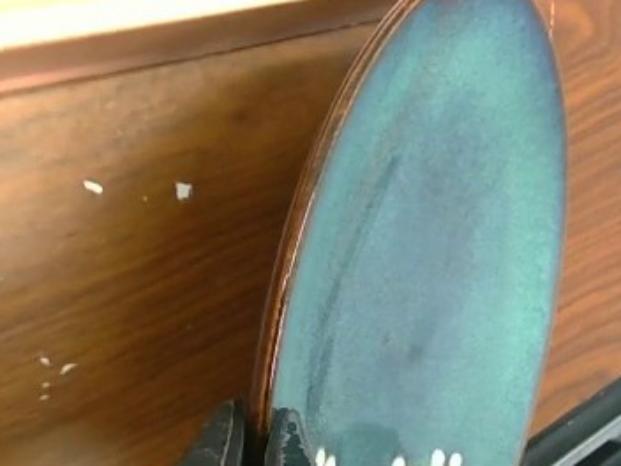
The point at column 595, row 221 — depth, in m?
0.333 metres
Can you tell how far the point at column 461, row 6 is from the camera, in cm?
18.6 centimetres
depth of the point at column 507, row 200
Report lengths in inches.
9.7 inches
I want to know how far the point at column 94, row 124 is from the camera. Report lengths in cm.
19.5 centimetres
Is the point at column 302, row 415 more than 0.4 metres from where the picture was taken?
nope
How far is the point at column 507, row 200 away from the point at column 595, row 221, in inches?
4.3 inches
